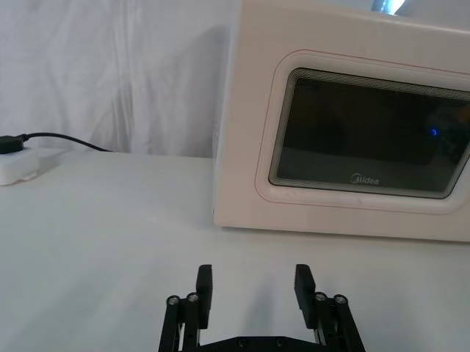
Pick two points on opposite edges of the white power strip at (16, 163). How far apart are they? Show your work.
Actual span ≈ 4.0 cm
Endpoints: (14, 152), (21, 179)
Span in the image = sqrt((21 - 14)^2 + (179 - 152)^2) = 28 px
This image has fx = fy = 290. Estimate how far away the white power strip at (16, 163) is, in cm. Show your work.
Depth = focal length * actual span / span in the image = 290 * 4.0 / 28 = 41.4 cm
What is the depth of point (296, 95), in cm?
27.8
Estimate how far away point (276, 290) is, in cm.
27.5
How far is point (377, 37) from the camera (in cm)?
25.7
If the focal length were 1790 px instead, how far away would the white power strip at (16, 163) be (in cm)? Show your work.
Depth = focal length * actual span / span in the image = 1790 * 4.0 / 28 = 255.7 cm
